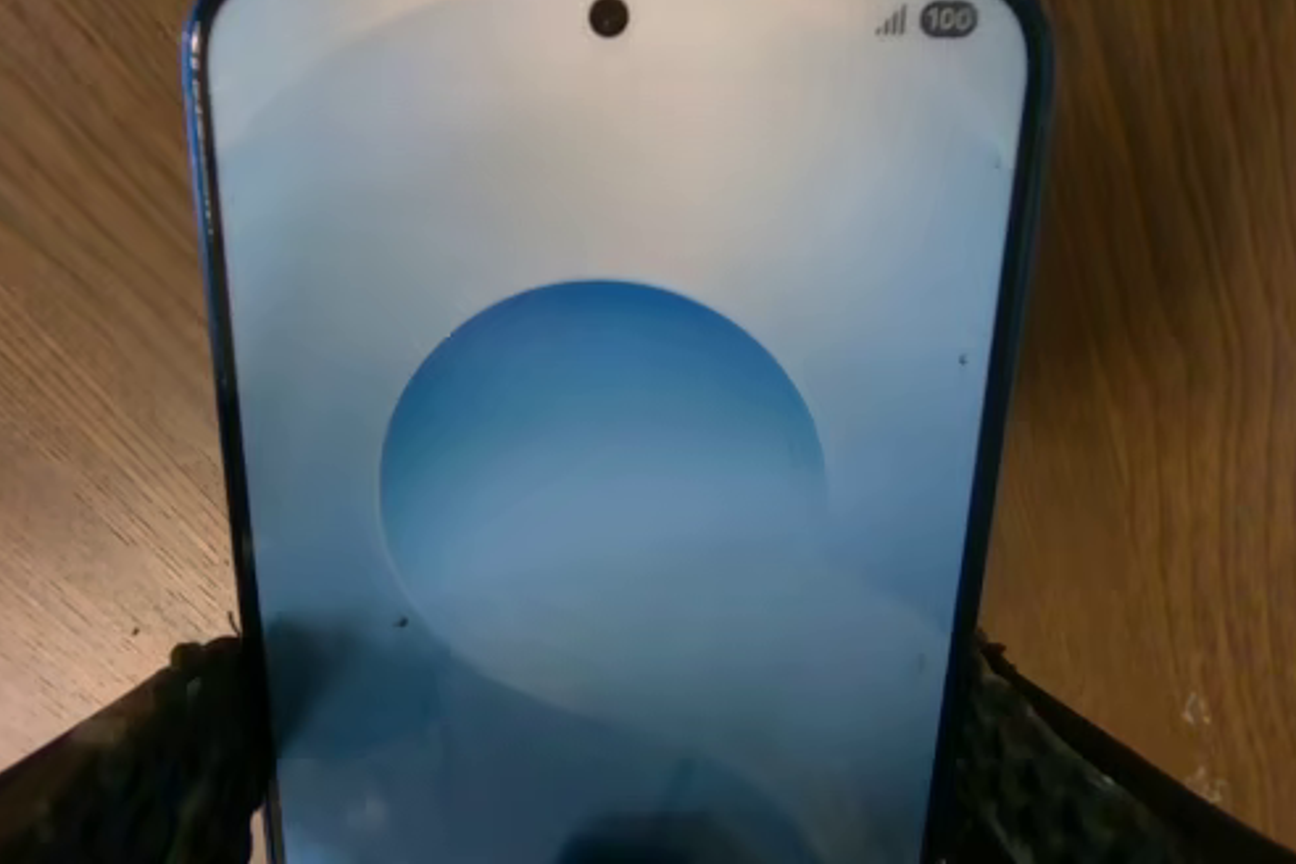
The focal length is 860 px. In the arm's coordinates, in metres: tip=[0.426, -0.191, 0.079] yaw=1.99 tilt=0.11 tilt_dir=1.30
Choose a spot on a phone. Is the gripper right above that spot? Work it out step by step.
Phone: at (615, 190)
Where the gripper would land: (612, 694)
Gap right in the image ≈ 0.001 m
Gap up in the image ≈ 0.054 m
Image right, in the arm's axes = (cos(yaw), sin(yaw)) = (cos(1.99), sin(1.99)) = (-0.407, 0.913)
Image up, in the arm's axes = (-sin(yaw), cos(yaw)) = (-0.913, -0.407)
Move = gap right × image right + gap up × image up = 0.001 × (-0.407, 0.913) + 0.054 × (-0.913, -0.407) = (-0.050, -0.021) m
Target = tip + move = (0.426, -0.191) + (-0.050, -0.021) = (0.376, -0.212) m
Length of the move = √((-0.050)² + (-0.021)²) = 0.054 m
Lined up (within 0.02 m)? 0.054 ≥ 0.02, so no
